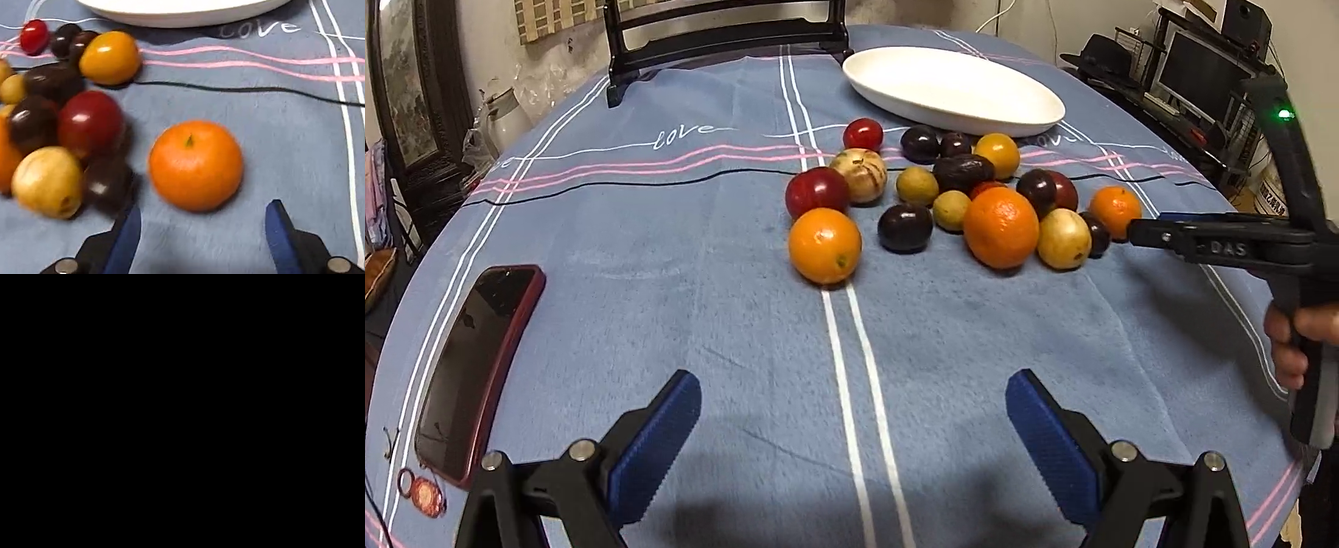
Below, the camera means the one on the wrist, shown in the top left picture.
- the lone orange @ [195, 164] observed depth: 0.128 m
- required jaw opening for the lone orange @ [195, 164]: 0.044 m
